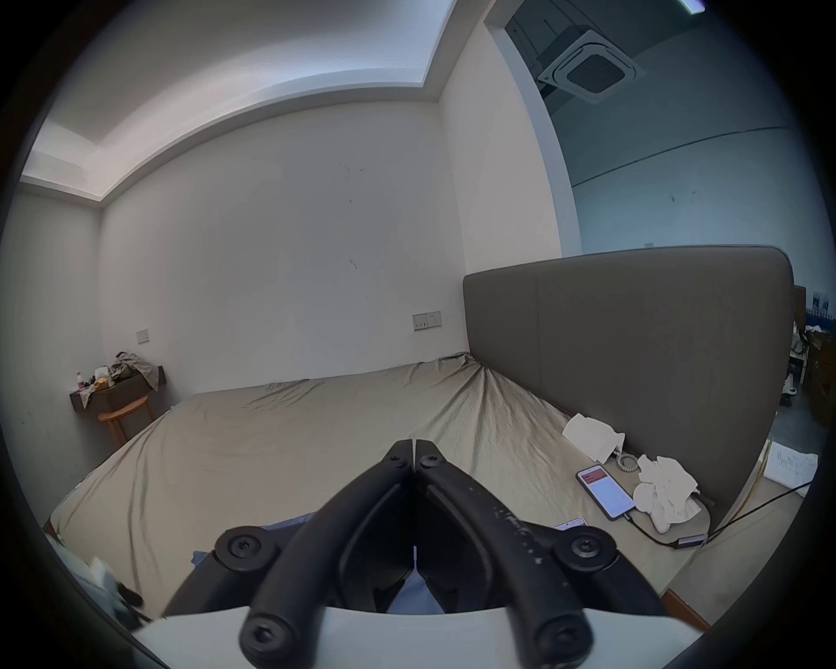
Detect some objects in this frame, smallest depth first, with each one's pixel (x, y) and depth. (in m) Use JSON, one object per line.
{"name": "crumpled white tissue", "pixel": [597, 440], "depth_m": 0.491}
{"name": "white wall socket", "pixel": [425, 320], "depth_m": 1.494}

